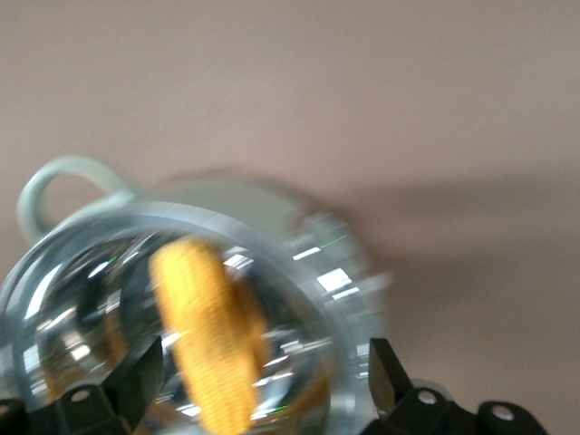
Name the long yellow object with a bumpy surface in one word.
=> Corn
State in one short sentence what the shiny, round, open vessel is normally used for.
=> It is normally used for holding things such as food.
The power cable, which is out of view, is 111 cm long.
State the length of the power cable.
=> 111 cm
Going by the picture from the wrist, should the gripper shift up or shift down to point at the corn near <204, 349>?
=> Down
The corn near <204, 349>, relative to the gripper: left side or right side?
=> Left
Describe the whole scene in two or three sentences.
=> A blurry wrist-camera view shows a yellow ear of corn in a shiny, reflective round container, with black gripper fingers at the bottom edge. Behind the container is a pale green object with a looped handle. The background is a plain pinkish-beige surface with a soft shadow on the right.
